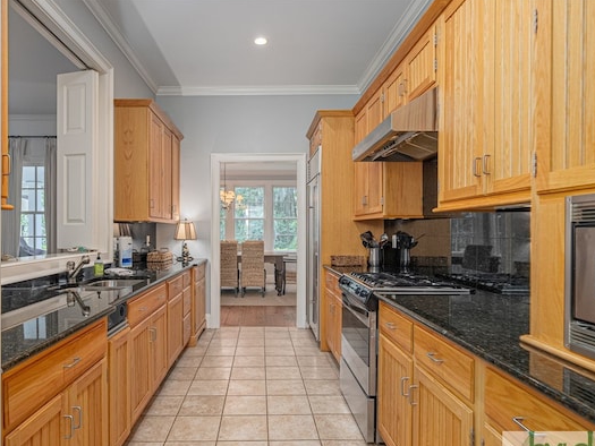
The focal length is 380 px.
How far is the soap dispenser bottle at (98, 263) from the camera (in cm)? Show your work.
Edge pixels: (99, 253), (99, 277)
Actual size: about 17.9 cm
Size in the image = 277 - 253 = 24 px
Depth = focal length * actual size / size in the image = 380 * 17.9 / 24 = 283.4 cm
